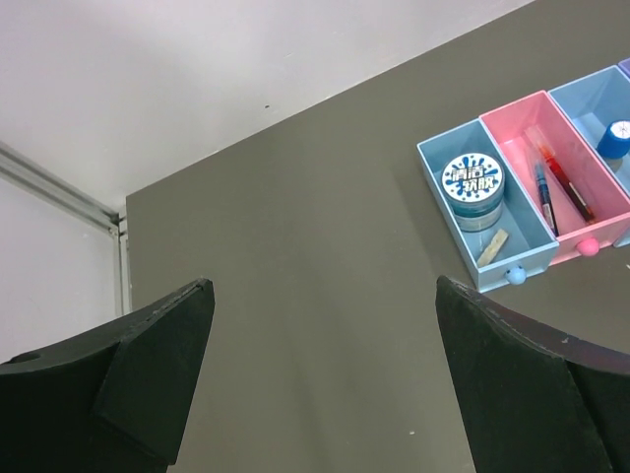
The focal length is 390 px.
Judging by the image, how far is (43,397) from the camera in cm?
6.1

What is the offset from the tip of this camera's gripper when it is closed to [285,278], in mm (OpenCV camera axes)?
(-45, 35, 353)

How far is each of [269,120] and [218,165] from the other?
0.109 metres

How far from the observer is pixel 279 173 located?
57.6 centimetres

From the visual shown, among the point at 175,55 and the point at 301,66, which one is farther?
the point at 301,66

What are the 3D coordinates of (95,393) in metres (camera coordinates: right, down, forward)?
(-0.044, 0.031, 0.075)

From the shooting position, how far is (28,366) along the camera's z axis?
66mm

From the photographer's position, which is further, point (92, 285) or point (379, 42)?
point (92, 285)

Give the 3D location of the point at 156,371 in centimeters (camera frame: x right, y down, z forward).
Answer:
(-4.3, 3.5, 10.1)

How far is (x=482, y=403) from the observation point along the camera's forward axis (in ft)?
0.340

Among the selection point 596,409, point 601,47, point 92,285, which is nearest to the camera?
point 596,409

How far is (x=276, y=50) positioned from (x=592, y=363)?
0.536m

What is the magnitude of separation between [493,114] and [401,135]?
0.449ft

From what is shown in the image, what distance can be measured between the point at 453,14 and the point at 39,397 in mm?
641

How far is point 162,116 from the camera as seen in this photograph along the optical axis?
55.1cm

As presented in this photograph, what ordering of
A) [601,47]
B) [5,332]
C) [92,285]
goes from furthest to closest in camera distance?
1. [92,285]
2. [601,47]
3. [5,332]

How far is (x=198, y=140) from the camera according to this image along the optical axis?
1.989 feet

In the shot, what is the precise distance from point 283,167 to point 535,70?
1.220 feet

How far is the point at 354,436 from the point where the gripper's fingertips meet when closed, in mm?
318

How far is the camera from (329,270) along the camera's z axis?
0.487 metres

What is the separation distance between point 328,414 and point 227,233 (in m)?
0.284

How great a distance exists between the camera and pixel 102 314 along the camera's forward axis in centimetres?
58.9

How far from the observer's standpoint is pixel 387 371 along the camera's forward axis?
418mm

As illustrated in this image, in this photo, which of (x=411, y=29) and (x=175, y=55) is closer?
(x=175, y=55)

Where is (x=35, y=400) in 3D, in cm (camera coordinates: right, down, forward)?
(-4.4, 2.6, 5.9)

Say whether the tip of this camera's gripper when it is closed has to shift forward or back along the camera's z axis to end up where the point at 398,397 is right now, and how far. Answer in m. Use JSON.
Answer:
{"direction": "forward", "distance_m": 0.255}

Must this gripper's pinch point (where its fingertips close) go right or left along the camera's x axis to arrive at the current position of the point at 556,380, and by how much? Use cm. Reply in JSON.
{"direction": "right", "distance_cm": 4.3}
